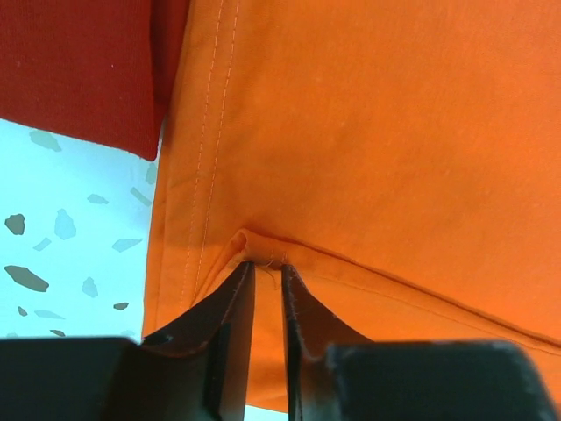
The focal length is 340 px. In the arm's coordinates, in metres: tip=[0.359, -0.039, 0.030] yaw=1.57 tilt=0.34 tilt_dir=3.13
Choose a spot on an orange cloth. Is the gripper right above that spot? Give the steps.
Orange cloth: at (366, 144)
Spot straight below the gripper: (268, 253)
Offset right in the image ~ 0.041 m
Offset up in the image ~ 0.051 m
Image right, in the arm's axes = (cos(yaw), sin(yaw)) = (cos(1.57), sin(1.57)) = (0.001, 1.000)
Image up, in the arm's axes = (-sin(yaw), cos(yaw)) = (-1.000, 0.001)
Move = offset right * image right + offset up * image up = 0.041 * (0.001, 1.000) + 0.051 * (-1.000, 0.001) = (-0.051, 0.041) m
New position = tip + move = (0.359, -0.039) + (-0.051, 0.041) = (0.308, 0.002) m
Distance to move = sqrt((-0.051)**2 + 0.041**2) = 0.065 m
Lined up (within 0.02 m)? 0.065 >= 0.02, so no
